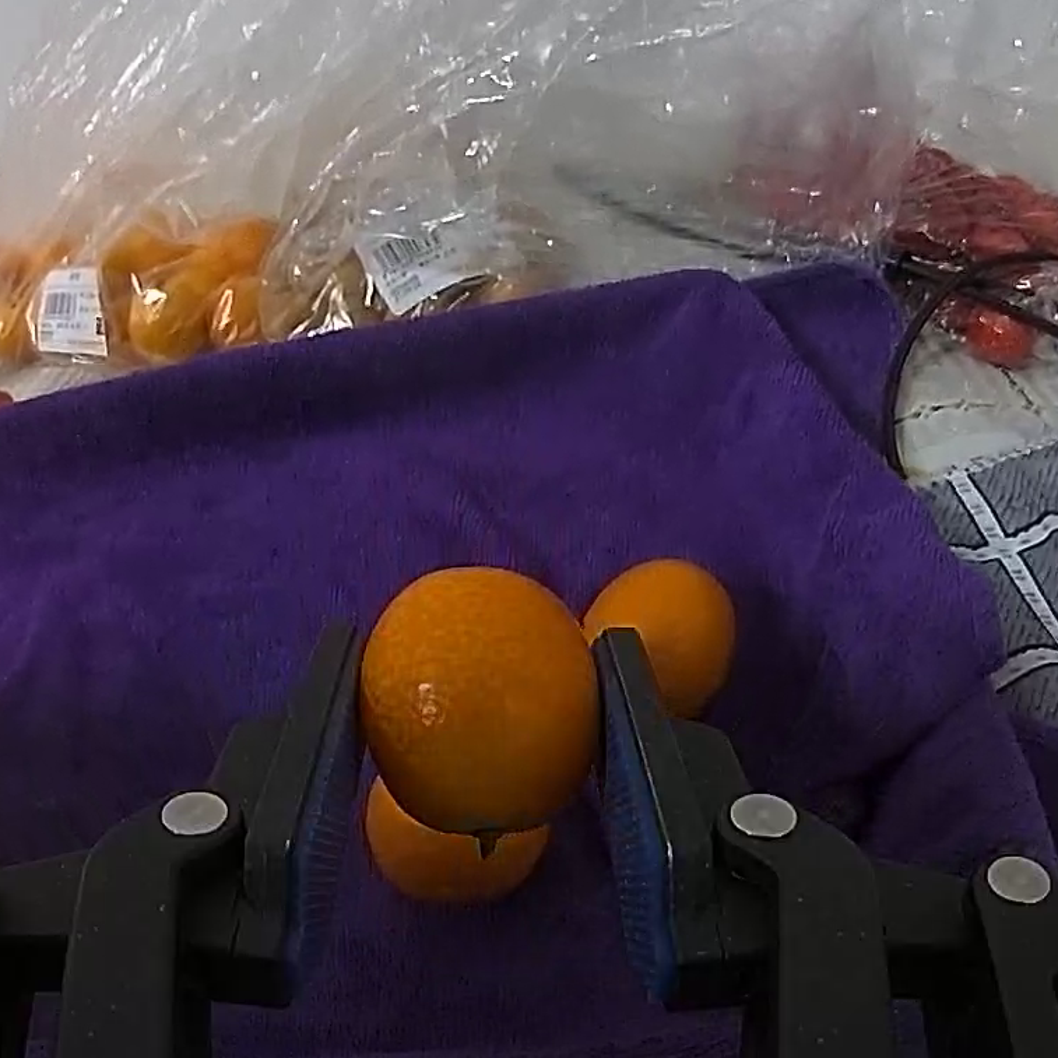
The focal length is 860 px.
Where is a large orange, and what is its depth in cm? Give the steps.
Position in the image: (481, 720)
Edge pixels: (359, 702), (597, 702)
Apparent size = 597 - 359 = 238 px
True size ~ 3.0 cm
Distance from the camera = focal length * true size / apparent size = 860 * 3.0 / 238 = 10.8 cm
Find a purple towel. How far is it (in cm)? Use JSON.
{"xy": [78, 582], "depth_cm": 23.7}
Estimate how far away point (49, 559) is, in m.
0.247
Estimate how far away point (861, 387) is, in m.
0.239
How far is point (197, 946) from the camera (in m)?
0.065
